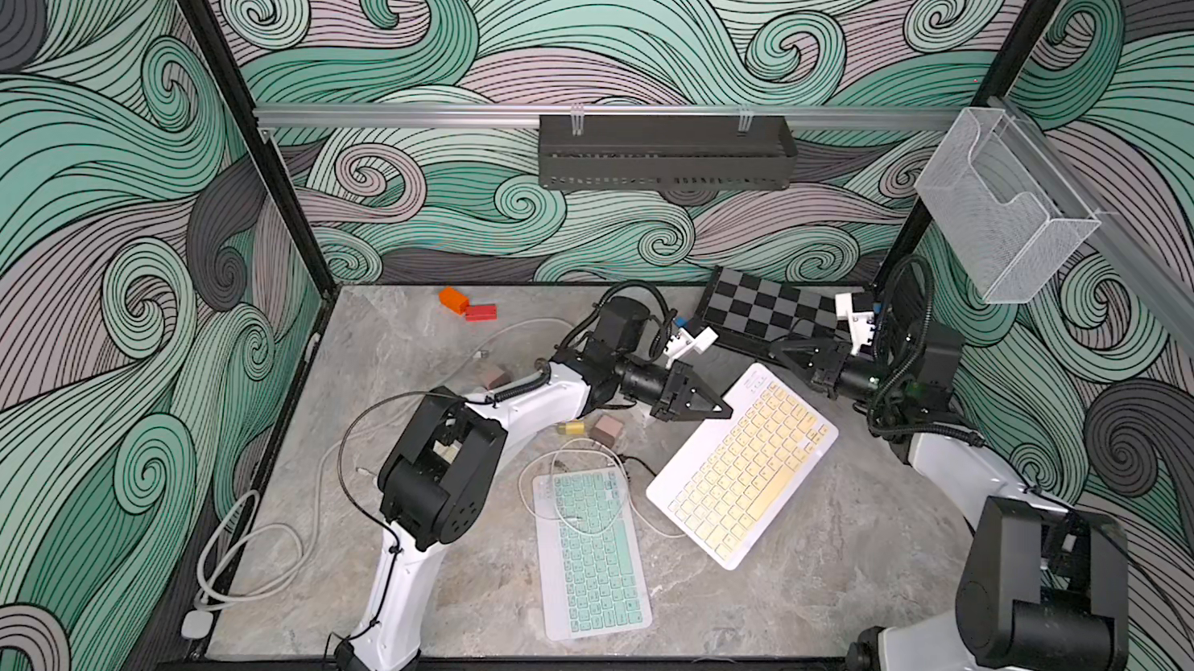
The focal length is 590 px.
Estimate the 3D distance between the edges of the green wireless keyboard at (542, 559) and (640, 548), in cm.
14.8
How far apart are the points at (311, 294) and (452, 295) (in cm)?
30.0
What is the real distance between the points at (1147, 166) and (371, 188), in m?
1.146
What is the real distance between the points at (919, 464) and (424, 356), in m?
0.831
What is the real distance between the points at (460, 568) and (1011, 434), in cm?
88.0
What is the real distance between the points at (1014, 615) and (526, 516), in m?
0.627
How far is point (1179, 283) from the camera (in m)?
0.658
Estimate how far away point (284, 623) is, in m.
0.814
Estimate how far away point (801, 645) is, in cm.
79.5
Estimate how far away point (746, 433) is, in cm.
80.2
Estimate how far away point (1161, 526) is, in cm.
68.7
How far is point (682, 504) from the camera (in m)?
0.773
